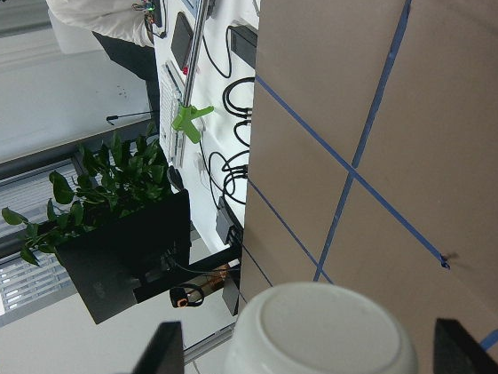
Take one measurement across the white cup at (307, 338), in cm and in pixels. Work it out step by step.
True size ≈ 5.5 cm
Opposite edges: (233, 338), (407, 338)
Size in pixels = 407 - 233 = 174 px
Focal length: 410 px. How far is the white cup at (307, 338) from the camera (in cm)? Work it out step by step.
Depth = focal length · true size / size in pixels = 410 · 5.5 / 174 = 13.0 cm
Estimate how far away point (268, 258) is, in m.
0.899
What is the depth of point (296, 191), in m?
0.681
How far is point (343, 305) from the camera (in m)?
0.134
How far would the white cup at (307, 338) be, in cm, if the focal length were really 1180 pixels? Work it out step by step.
Depth = focal length · true size / size in pixels = 1180 · 5.5 / 174 = 37.3 cm
